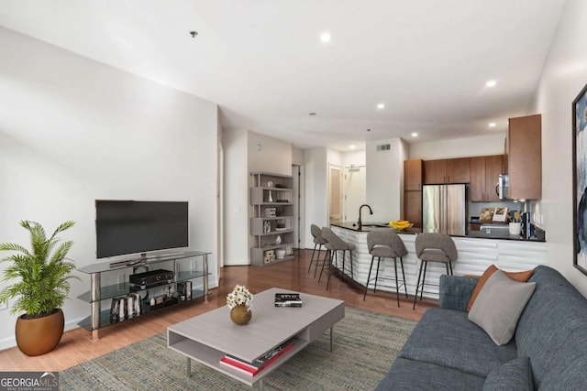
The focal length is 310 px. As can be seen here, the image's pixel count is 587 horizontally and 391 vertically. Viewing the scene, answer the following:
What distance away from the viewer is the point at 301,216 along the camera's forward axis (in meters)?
8.48

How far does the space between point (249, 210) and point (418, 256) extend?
3.72 meters

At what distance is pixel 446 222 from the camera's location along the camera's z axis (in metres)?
6.55

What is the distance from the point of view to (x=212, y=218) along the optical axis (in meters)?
4.66

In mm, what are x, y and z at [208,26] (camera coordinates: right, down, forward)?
(-730, -1460, 2654)

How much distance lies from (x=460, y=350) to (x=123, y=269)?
346 centimetres

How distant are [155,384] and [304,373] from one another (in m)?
1.08

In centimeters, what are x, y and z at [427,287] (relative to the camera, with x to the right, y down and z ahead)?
(181, 123, 415)

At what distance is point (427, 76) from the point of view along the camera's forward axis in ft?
12.1

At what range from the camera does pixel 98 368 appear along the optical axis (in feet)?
7.97

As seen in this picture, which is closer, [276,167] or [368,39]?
[368,39]

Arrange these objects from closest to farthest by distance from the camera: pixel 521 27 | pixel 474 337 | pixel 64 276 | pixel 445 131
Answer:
pixel 474 337, pixel 521 27, pixel 64 276, pixel 445 131

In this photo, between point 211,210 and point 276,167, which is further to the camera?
point 276,167

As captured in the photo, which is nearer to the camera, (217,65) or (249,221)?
(217,65)

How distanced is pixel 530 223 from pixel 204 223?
4366 mm

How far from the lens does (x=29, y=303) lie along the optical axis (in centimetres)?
259

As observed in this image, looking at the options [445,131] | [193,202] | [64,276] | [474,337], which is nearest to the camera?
[474,337]

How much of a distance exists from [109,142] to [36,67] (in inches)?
35.7

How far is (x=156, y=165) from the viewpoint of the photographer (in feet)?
13.0

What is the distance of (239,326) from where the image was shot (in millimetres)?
2234

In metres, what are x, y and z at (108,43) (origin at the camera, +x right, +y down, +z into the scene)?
(-1.78, -1.46, 2.96)

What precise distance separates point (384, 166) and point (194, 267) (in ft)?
15.6

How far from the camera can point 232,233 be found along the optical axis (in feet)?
21.1
